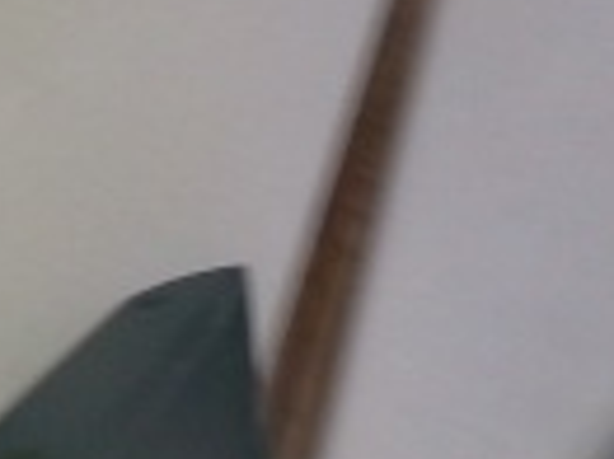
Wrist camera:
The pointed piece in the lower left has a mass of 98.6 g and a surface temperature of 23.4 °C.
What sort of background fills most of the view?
A plain, pale grey surface

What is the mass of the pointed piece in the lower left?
Its mass is 98.6 g.

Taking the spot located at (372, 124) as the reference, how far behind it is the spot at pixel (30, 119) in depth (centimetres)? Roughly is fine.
roughly 4 centimetres

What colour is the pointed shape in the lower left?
It is a dark grey with a slight blue-green tint.

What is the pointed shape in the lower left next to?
It is next to a long, slanted brown strip.

